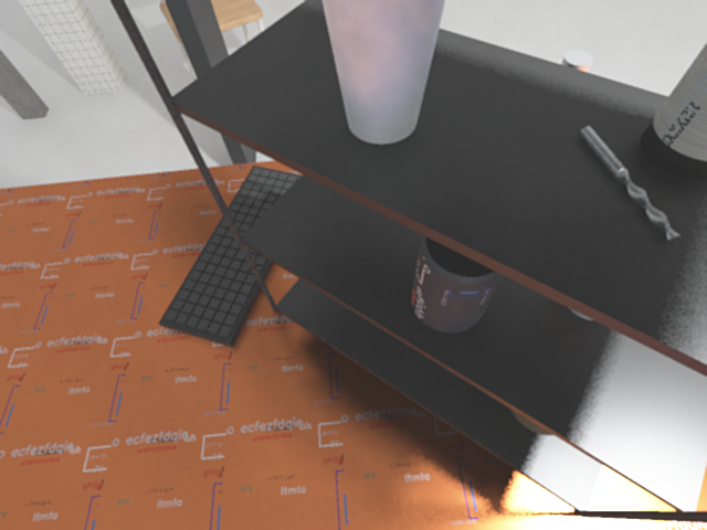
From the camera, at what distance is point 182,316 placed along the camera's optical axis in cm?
63.1

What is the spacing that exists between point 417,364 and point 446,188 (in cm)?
38.1

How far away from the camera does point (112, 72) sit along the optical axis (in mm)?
2358

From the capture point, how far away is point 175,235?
73.8 centimetres

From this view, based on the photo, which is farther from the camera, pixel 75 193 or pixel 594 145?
pixel 75 193

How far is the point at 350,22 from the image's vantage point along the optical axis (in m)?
0.20

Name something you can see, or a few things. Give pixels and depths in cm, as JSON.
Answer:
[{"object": "keyboard", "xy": [224, 268], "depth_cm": 67.4}]

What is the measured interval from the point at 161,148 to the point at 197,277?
1816 millimetres

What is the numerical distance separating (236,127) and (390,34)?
139 millimetres

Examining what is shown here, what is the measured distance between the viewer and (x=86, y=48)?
2.23m

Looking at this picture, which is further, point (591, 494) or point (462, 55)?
point (591, 494)

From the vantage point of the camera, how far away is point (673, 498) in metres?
0.32

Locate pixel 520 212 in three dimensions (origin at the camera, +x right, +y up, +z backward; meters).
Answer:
(0.101, 0.032, -0.240)

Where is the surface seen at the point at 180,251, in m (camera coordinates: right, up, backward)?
(-0.311, 0.025, -0.719)

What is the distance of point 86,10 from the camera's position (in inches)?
85.47

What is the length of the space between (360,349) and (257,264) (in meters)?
0.23

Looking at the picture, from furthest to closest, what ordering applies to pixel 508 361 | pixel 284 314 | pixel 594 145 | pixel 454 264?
pixel 284 314 > pixel 508 361 > pixel 454 264 > pixel 594 145

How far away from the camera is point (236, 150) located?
181.6 cm
